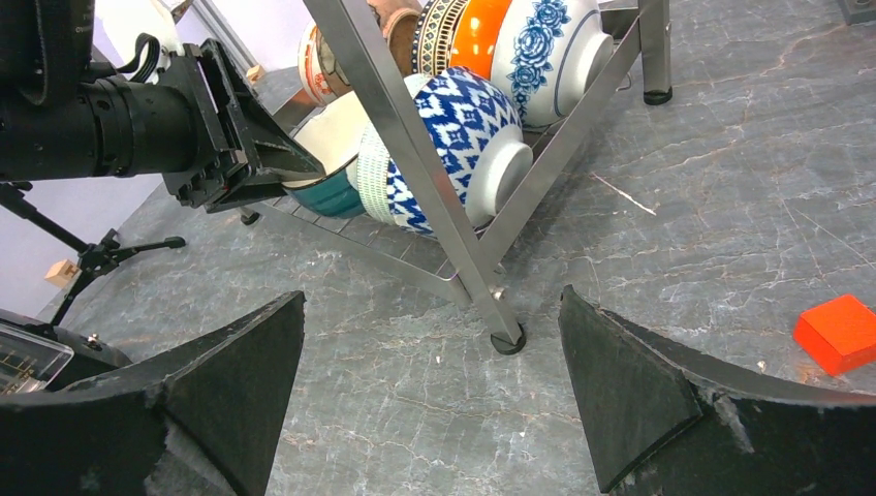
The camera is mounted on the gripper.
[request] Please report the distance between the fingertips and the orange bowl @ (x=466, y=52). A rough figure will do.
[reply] Approximately 9 inches.
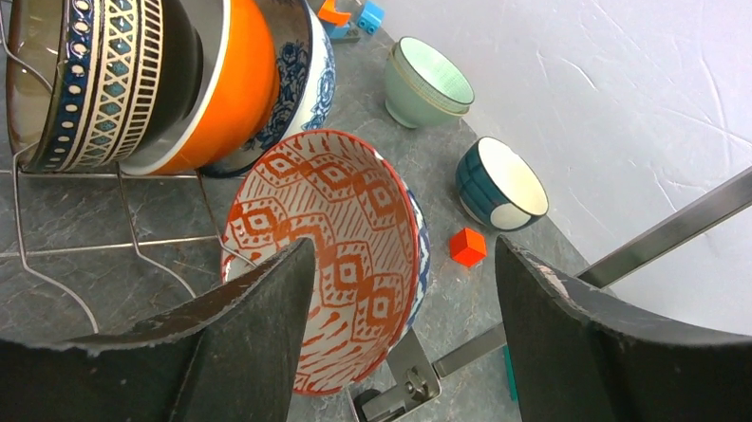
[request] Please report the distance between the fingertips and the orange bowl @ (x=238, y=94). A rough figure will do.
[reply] Approximately 4 inches.
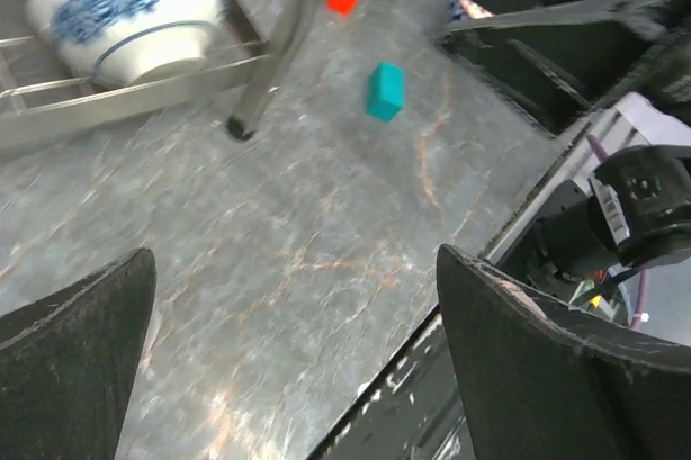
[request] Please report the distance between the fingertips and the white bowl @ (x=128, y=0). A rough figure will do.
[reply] Approximately 7 inches.
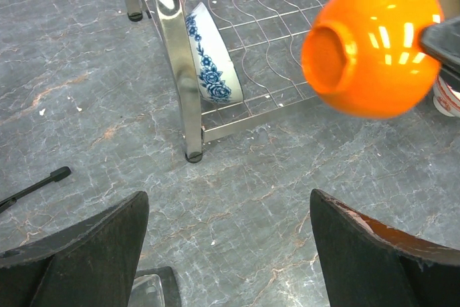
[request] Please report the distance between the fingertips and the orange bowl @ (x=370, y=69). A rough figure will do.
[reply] Approximately 6 inches.
